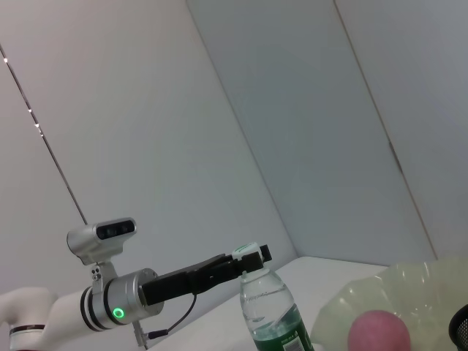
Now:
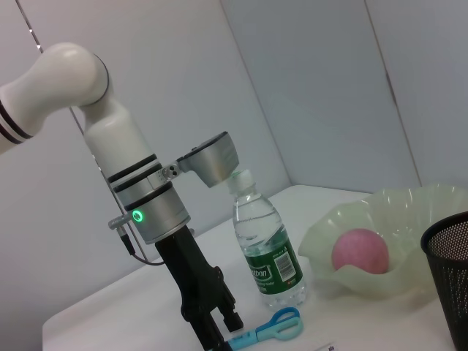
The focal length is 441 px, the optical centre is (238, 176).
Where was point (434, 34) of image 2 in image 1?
[436, 103]
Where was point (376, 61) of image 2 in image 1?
[378, 131]
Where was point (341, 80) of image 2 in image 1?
[342, 149]
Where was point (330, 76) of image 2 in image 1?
[332, 146]
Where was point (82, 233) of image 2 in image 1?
hidden
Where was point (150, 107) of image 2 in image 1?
[149, 181]
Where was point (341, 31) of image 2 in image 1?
[340, 102]
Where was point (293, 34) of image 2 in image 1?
[292, 106]
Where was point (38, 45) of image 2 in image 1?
[37, 125]
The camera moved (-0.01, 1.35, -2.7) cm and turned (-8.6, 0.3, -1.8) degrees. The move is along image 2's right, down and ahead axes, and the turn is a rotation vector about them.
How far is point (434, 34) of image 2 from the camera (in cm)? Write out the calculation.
Same point in image 1: (436, 103)
Lens distortion: small
Without the rotation = (436, 103) rotated by (8.6, -0.3, 1.8) degrees = (444, 40)
Disparity in x = 444 - 434 = 10 px
Pixels from centre = 444 - 238 = 206 px
Depth = (focal length · move right - pixels from centre · move ahead) / disparity = (441 · (-0.01) - 206 · (-2.7)) / 10 = (-4.41 - (-556.2)) / 10 = 551.79 / 10 = 55.2 cm
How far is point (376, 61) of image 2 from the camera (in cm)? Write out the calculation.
Same point in image 1: (378, 131)
Lens distortion: small
Without the rotation = (378, 131) rotated by (8.6, -0.3, 1.8) degrees = (382, 67)
Disparity in x = 382 - 376 = 6 px, too small to triangulate
Depth by eye ≈ 64.3 cm
